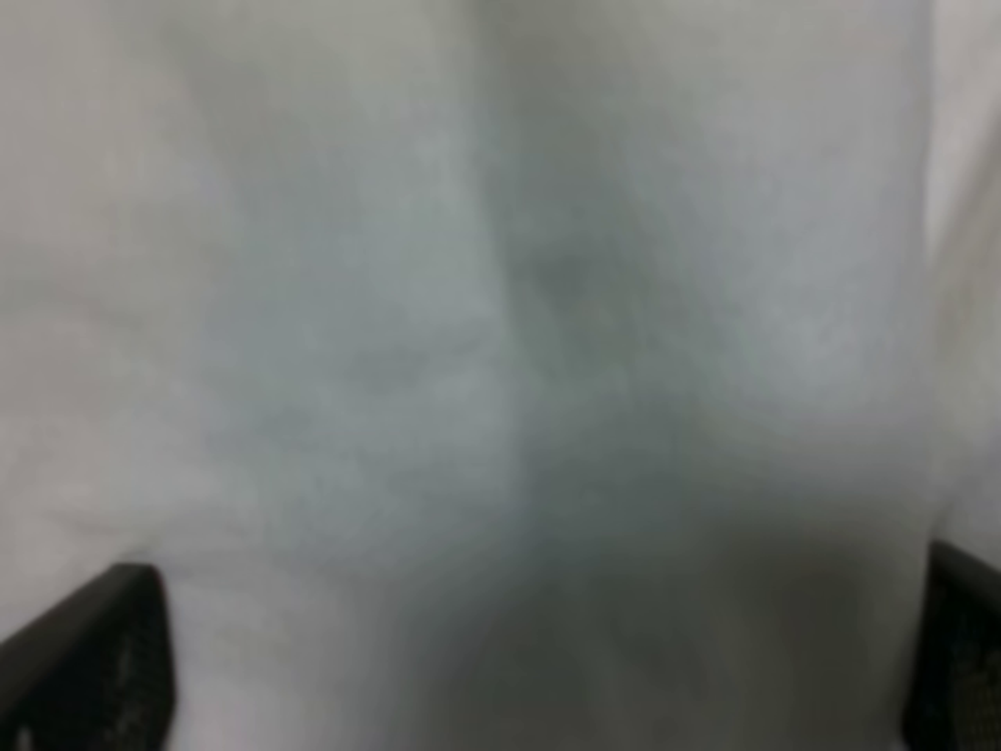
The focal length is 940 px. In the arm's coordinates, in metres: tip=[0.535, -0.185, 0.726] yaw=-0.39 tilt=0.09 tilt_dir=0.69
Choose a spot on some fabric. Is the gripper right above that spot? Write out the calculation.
Fabric: pixel (488, 348)
Spot straight below the gripper: (532, 620)
Offset right in the image ≈ -0.005 m
Offset up in the image ≈ 0.036 m
Image right, in the arm's axes = (cos(yaw), sin(yaw)) = (cos(-0.39), sin(-0.39)) = (0.925, -0.380)
Image up, in the arm's axes = (-sin(yaw), cos(yaw)) = (0.380, 0.925)
Move = offset right × image right + offset up × image up = -0.005 × (0.925, -0.380) + 0.036 × (0.380, 0.925) = (0.009, 0.035) m
New position = tip + move = (0.535, -0.185) + (0.009, 0.035) = (0.544, -0.150) m
Distance to move = √(0.009² + 0.035²) = 0.036 m
Lined up (within 0.02 m)? 0.036 ≥ 0.02, so no
